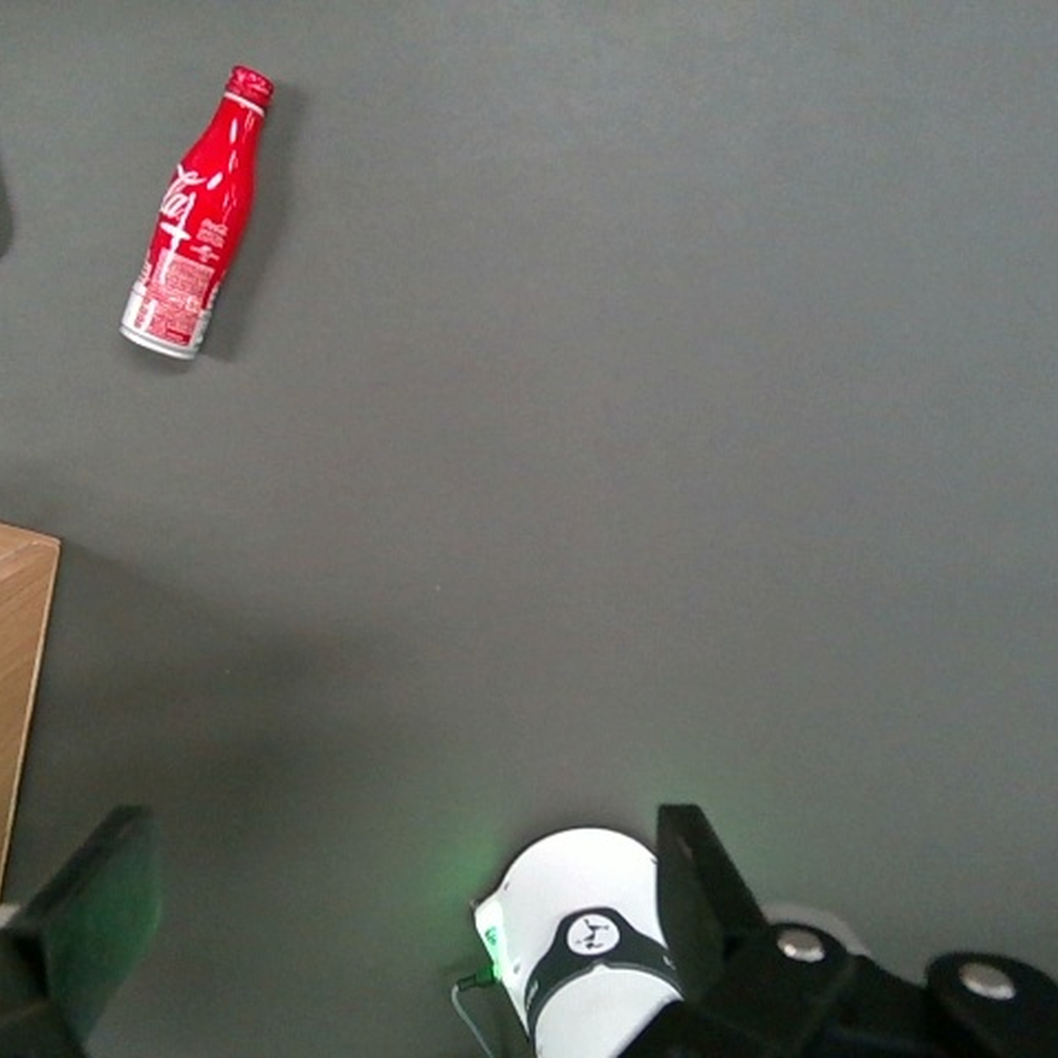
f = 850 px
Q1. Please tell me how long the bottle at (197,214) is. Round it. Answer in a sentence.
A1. It measures roughly 18 cm.

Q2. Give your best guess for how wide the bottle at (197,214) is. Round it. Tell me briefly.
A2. Close to 5 cm.

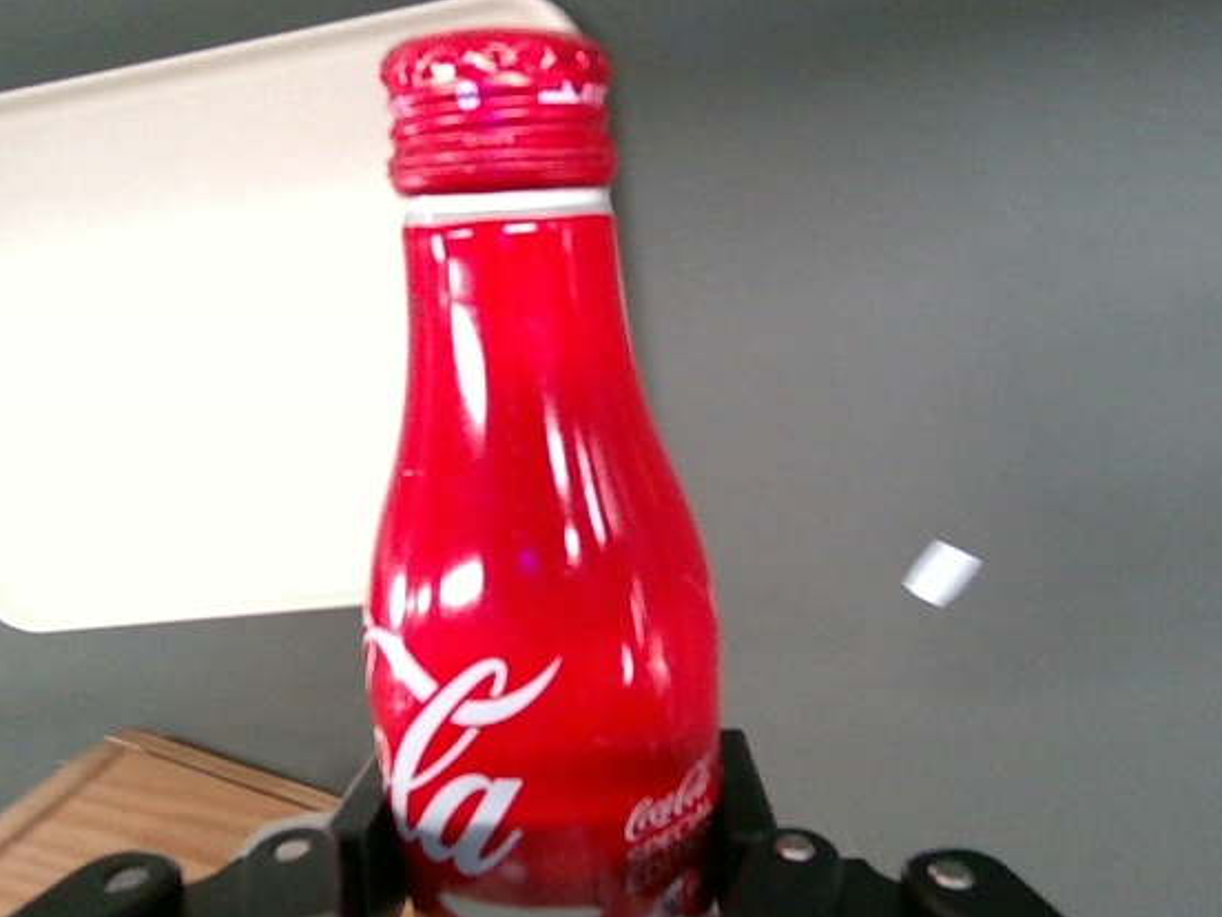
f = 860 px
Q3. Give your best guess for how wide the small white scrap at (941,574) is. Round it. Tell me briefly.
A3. Close to 3 cm.

